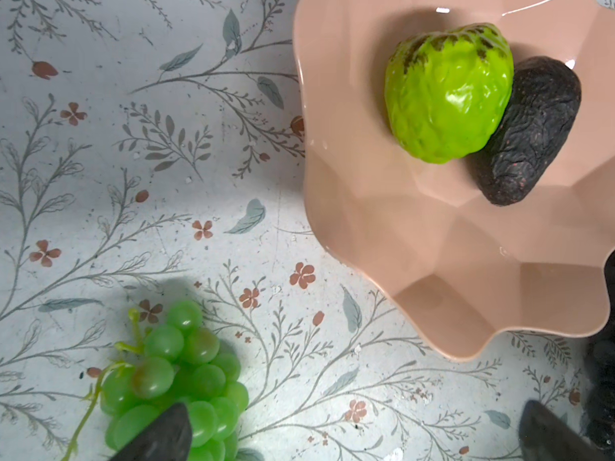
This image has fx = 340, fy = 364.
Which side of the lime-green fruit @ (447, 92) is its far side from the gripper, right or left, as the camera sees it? right
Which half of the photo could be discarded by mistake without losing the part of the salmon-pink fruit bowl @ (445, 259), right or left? left
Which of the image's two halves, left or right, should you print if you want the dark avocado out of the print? left
